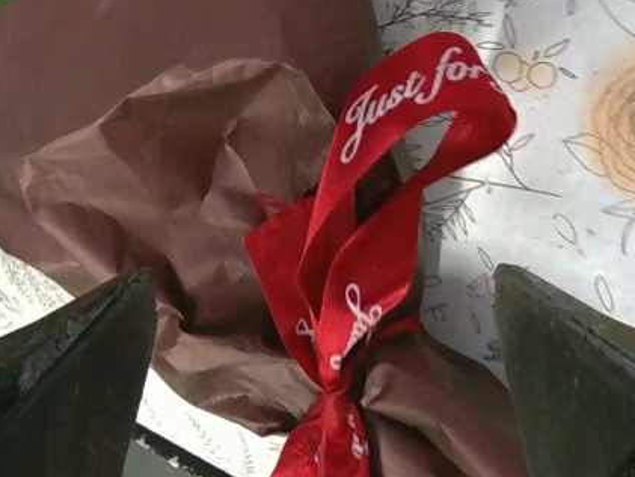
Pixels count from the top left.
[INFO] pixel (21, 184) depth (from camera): 204 millimeters
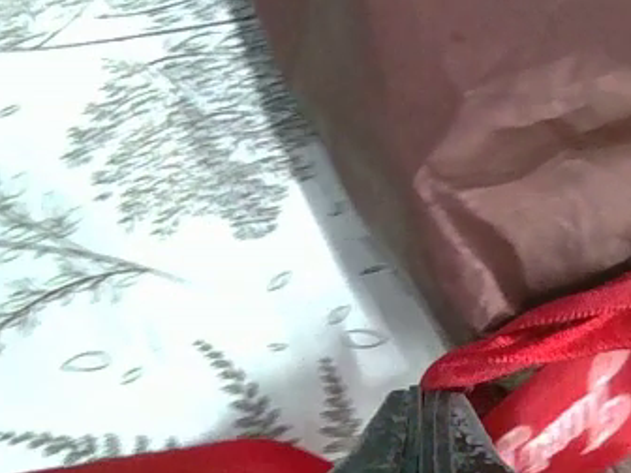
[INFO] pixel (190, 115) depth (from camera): 185 millimeters
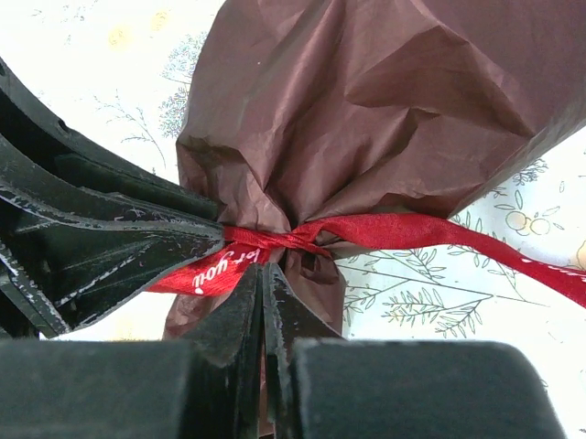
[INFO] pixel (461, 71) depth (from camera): 160 millimeters
